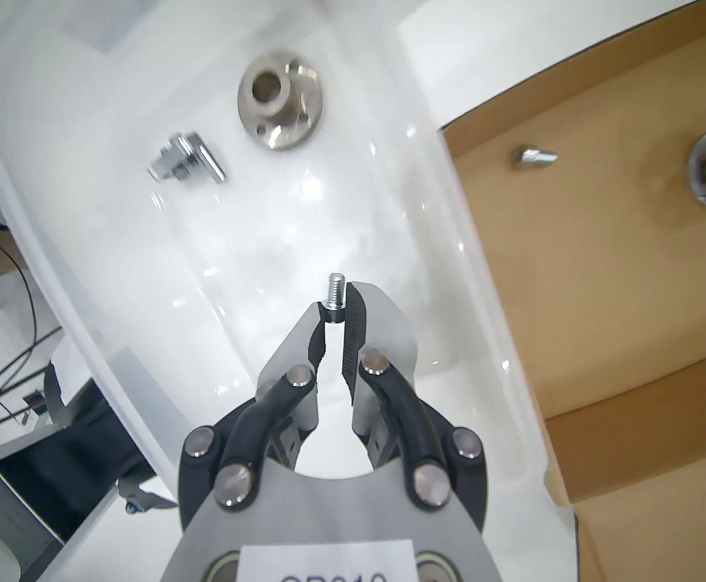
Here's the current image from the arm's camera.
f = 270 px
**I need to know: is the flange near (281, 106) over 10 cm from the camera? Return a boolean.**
True

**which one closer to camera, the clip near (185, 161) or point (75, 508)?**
The clip near (185, 161)

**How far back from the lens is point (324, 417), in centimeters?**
23.5 cm

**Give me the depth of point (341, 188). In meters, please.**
0.184 m

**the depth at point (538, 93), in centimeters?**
11.5 cm

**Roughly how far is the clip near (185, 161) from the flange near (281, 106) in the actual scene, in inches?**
3.3 in

